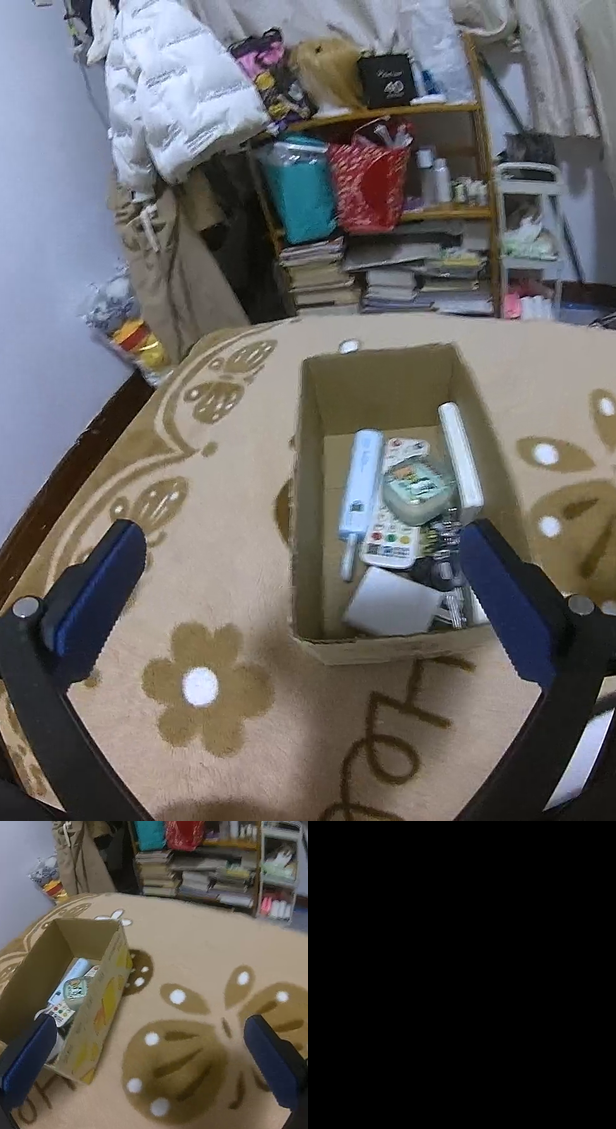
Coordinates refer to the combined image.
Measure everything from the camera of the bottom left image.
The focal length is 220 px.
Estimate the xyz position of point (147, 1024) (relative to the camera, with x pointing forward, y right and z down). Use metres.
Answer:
(0.344, -0.009, 0.078)

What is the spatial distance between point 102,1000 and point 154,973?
5.09 inches

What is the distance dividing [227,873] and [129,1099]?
1078mm

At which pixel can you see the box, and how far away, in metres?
(93,1008), 0.284 metres

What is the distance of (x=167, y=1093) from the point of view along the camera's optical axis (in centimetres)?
27.1

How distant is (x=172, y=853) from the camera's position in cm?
108.5

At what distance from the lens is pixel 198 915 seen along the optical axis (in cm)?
51.3

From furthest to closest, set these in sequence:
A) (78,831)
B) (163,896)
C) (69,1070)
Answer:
(163,896)
(78,831)
(69,1070)

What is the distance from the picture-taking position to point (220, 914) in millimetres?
504

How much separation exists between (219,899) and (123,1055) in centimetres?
103.8

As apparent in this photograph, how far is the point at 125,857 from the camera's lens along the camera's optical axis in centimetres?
123.3

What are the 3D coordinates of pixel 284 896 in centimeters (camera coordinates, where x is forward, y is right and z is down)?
(101.3, 72.1, -41.1)

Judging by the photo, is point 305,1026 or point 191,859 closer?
point 305,1026

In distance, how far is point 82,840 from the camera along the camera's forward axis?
3.385 ft

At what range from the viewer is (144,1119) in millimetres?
249

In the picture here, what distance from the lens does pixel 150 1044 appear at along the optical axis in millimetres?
322

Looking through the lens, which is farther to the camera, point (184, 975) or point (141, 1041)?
point (184, 975)

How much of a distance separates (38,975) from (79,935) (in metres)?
0.11
